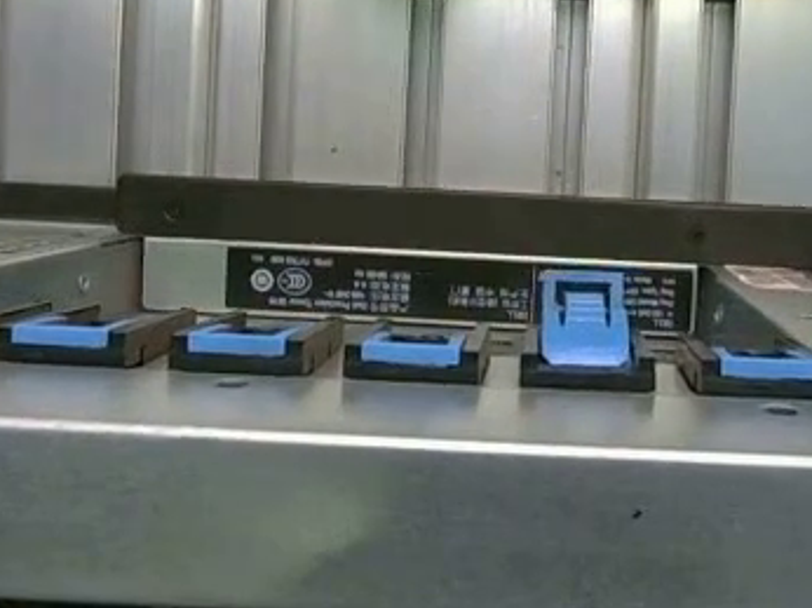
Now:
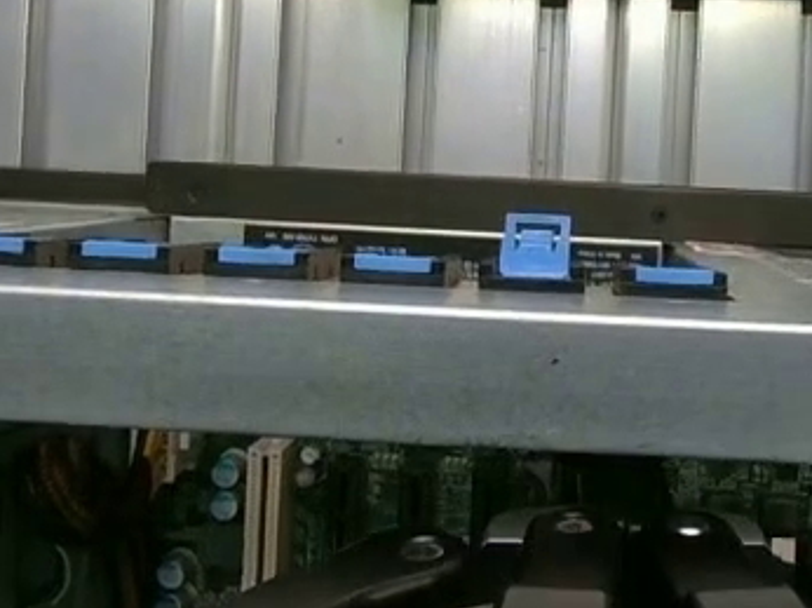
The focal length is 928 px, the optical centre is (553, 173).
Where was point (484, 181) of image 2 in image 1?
[499, 198]
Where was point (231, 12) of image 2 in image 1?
[210, 4]
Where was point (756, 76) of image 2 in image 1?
[799, 75]
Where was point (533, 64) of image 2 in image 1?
[551, 63]
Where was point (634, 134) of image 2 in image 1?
[664, 141]
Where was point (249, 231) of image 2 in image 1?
[233, 254]
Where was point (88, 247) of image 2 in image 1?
[20, 331]
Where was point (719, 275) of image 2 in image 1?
out of view
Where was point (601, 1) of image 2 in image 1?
out of view
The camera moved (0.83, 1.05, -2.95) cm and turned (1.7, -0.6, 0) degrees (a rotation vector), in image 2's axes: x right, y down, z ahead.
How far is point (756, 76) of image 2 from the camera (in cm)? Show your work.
In image 1: (799, 75)
Lens distortion: small
Without the rotation = (799, 75) rotated by (-1.7, 0.6, 0) degrees = (809, 103)
Parallax in x = 809 − 756 = 53 px
Pixels from centre = 809 − 553 = 256 px
Depth = (focal length × move right − pixels from centre × move ahead) ÷ parallax = (928 × 0.83 − 256 × (-2.95)) ÷ 53 = (770.24 − (-755.2)) ÷ 53 = 1525.44 ÷ 53 = 28.8 cm
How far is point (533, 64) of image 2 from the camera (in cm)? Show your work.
In image 1: (551, 63)
Lens distortion: small
Without the rotation = (551, 63) rotated by (-1.7, 0.6, 0) degrees = (561, 91)
Parallax in x = 561 − 533 = 28 px
Pixels from centre = 561 − 553 = 8 px
Depth = (focal length × move right − pixels from centre × move ahead) ÷ parallax = (928 × 0.83 − 8 × (-2.95)) ÷ 28 = (770.24 − (-23.6)) ÷ 28 = 793.84 ÷ 28 = 28.4 cm
